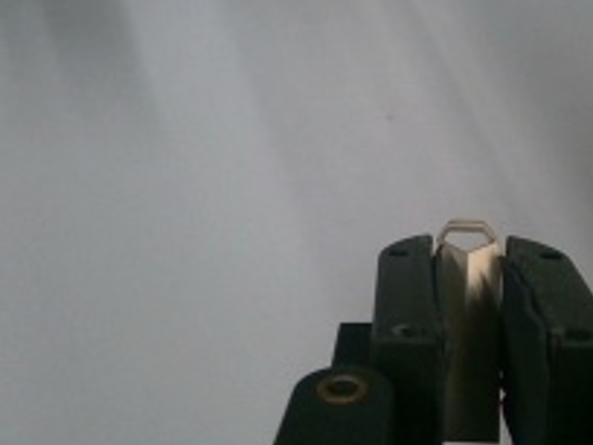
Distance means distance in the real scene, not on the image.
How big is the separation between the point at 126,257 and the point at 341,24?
0.091 metres

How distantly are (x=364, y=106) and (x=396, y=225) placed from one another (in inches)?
1.48

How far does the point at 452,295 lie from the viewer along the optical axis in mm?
89

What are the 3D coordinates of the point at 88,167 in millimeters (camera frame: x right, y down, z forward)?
(-56, -15, 189)

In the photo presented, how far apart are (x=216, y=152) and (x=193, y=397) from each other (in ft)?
0.217

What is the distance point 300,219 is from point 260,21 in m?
0.068

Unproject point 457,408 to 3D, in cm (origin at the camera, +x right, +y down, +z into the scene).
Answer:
(2.3, 2.6, 8.5)

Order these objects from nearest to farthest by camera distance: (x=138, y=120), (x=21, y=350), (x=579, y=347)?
1. (x=579, y=347)
2. (x=21, y=350)
3. (x=138, y=120)

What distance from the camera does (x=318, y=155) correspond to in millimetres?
175

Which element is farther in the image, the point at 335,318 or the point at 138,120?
the point at 138,120

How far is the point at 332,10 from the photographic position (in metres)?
0.194

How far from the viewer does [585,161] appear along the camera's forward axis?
0.156 meters

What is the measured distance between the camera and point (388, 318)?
0.076 meters

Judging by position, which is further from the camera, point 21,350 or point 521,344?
point 21,350

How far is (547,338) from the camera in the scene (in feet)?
0.220

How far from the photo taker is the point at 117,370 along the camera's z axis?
0.163 m

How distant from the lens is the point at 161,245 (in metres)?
0.174
